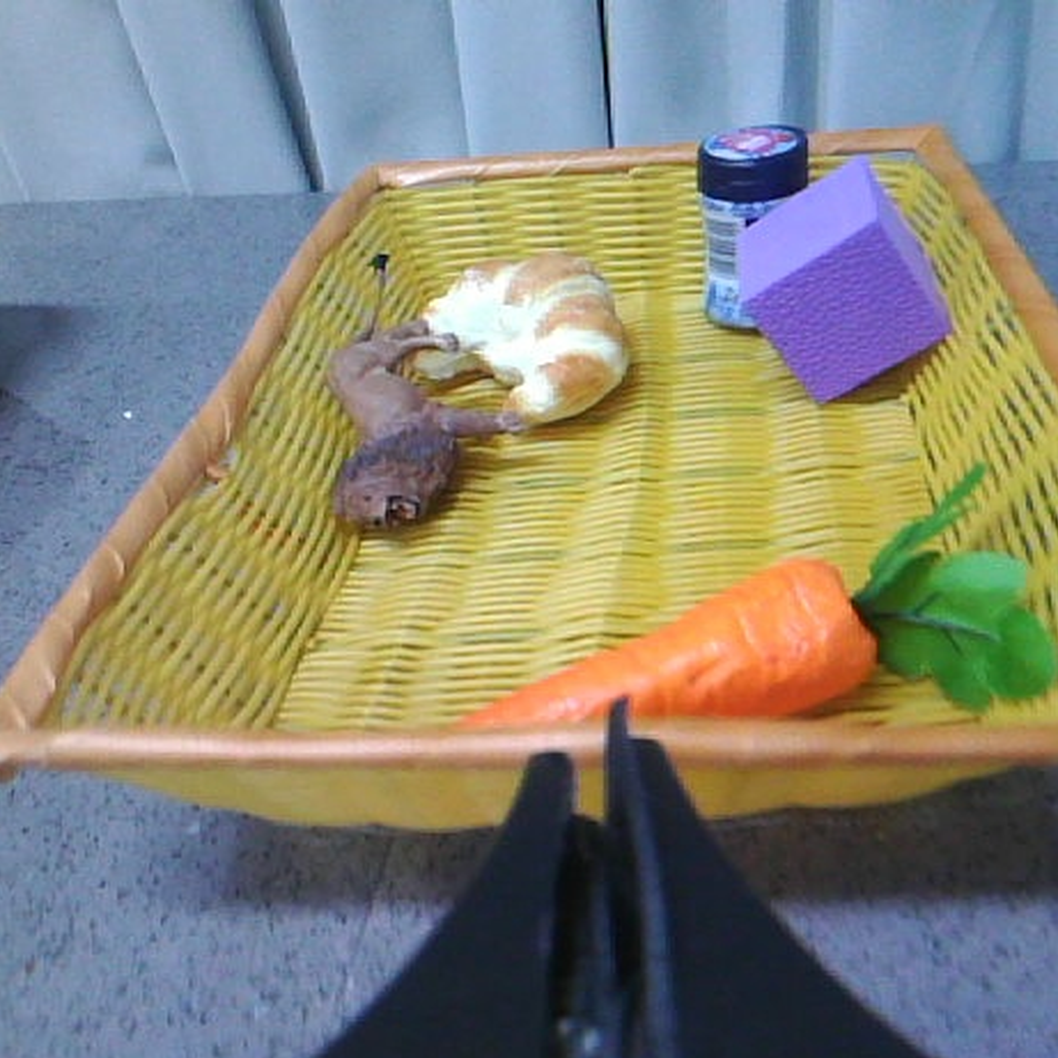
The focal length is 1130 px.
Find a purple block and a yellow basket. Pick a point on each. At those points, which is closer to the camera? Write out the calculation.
Purple block: pixel (838, 285), depth ≈ 42.6 cm
Yellow basket: pixel (251, 655), depth ≈ 35.3 cm
Compare the depths: 35.3 < 42.6
Answer: yellow basket
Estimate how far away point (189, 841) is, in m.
0.34
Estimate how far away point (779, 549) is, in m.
0.40
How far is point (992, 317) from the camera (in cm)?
40.5
